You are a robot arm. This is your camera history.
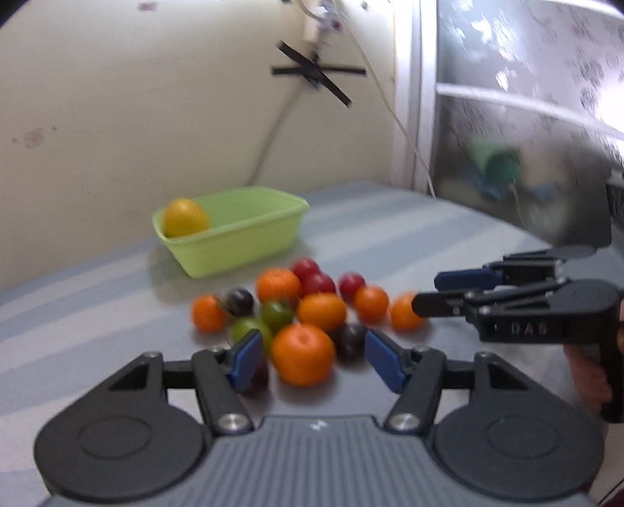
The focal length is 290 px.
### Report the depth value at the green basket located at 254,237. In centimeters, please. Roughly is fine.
approx. 30cm

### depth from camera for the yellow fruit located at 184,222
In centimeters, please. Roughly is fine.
approx. 34cm

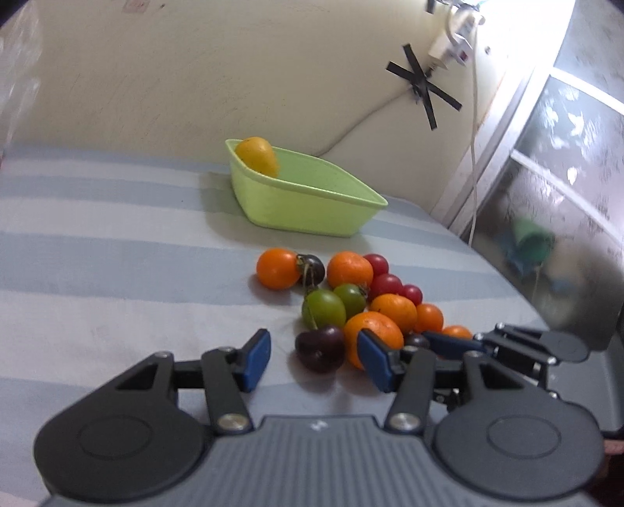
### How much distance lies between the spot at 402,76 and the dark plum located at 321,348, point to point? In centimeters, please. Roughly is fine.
approx. 51cm

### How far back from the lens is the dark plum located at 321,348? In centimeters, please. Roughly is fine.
approx. 16cm

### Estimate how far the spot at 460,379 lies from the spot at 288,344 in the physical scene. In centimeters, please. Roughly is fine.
approx. 11cm

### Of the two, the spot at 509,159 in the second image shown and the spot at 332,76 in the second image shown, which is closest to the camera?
the spot at 332,76 in the second image shown

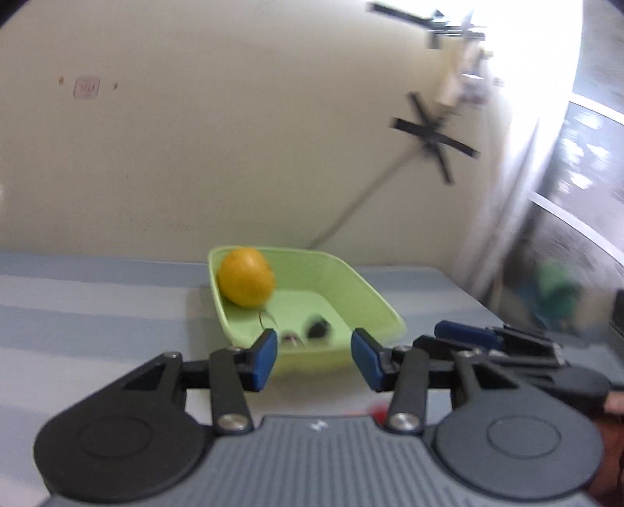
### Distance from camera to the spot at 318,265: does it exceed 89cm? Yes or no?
no

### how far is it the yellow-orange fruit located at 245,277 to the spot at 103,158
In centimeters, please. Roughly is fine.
approx. 23cm

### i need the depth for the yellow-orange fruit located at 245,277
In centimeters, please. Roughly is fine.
approx. 28cm

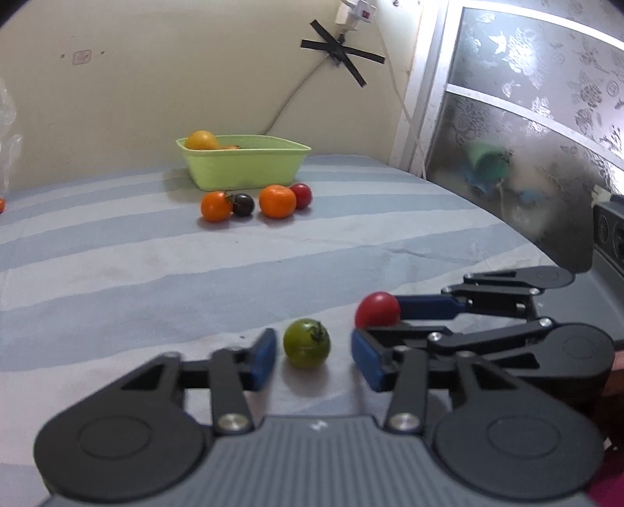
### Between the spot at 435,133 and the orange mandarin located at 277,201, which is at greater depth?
the spot at 435,133

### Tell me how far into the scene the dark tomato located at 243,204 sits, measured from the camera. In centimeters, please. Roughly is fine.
approx. 28cm

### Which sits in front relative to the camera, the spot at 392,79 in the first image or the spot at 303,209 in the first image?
the spot at 303,209 in the first image

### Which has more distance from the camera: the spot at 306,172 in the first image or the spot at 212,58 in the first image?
the spot at 306,172 in the first image

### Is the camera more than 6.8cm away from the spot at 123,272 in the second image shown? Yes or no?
yes

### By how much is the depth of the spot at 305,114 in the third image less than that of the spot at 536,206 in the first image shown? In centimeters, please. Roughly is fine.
16cm

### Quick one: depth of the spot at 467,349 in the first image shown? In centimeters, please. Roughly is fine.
approx. 21cm

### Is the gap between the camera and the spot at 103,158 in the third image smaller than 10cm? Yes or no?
no

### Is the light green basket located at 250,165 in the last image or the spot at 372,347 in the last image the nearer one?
the spot at 372,347 in the last image

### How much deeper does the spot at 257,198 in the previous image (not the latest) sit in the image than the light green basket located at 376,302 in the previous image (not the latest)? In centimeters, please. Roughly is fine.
approx. 6cm

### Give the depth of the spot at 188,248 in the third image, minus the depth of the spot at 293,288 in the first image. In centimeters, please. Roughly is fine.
13cm

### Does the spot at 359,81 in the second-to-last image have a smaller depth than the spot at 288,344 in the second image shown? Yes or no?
no

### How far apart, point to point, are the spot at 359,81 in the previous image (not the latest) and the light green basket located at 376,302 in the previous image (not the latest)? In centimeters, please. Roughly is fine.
approx. 29cm

